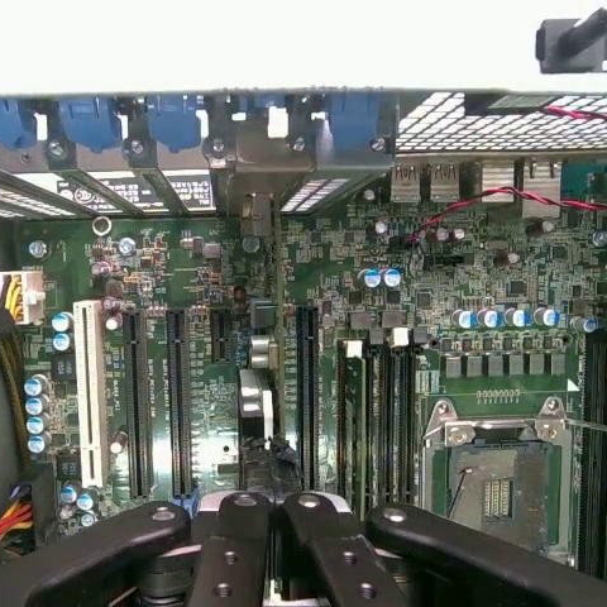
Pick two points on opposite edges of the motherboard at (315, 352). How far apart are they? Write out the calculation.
True span ≈ 27.3 cm
Edge pixels: (24, 335), (585, 368)
Apparent span = √((585 − 24)² + (368 − 335)²) = 562 px
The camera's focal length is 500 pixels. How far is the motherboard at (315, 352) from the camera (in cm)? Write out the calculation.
Depth = focal length × true span / apparent span = 500 × 27.3 / 562 = 24.3 cm
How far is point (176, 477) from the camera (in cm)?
24.1
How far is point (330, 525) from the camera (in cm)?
10.0
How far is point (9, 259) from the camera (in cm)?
23.4
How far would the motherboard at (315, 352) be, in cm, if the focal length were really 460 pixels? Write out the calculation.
Depth = focal length × true span / apparent span = 460 × 27.3 / 562 = 22.3 cm
